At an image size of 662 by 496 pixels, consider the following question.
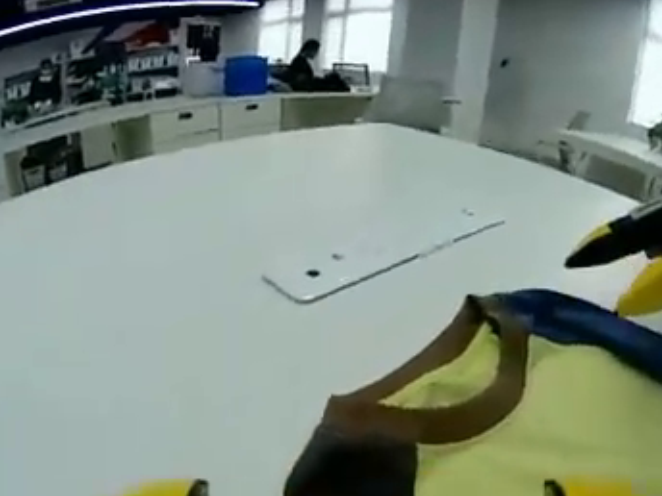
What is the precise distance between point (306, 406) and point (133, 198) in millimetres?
429

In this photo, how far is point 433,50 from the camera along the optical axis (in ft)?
12.390

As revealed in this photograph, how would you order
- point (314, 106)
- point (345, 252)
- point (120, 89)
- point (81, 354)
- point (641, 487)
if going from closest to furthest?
1. point (641, 487)
2. point (81, 354)
3. point (345, 252)
4. point (314, 106)
5. point (120, 89)

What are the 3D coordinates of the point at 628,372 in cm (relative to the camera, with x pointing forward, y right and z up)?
(20.5, 19.5, -7.4)

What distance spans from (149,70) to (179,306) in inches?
251.41

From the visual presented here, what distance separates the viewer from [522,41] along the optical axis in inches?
157.49

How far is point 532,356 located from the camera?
8.70 inches

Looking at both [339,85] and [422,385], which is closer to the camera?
[422,385]

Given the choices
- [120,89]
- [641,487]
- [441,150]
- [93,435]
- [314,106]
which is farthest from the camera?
[120,89]

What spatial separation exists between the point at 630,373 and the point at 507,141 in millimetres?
4899

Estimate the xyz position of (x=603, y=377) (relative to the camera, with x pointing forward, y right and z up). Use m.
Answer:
(0.201, 0.169, -0.075)

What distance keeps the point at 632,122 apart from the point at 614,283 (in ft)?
14.627

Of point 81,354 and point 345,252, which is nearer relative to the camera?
point 81,354

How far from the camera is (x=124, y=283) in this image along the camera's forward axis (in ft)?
1.003

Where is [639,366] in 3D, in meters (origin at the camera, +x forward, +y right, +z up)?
(0.207, 0.208, -0.072)

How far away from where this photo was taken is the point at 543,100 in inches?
158.89

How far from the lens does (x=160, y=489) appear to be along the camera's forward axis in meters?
0.087

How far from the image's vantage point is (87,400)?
19.0 centimetres

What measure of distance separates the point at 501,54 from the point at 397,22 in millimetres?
1368

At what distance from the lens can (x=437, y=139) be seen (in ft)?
3.009

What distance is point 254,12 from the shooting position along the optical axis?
6.347 metres

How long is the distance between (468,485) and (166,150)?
214.5 centimetres

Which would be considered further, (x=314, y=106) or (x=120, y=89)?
(x=120, y=89)
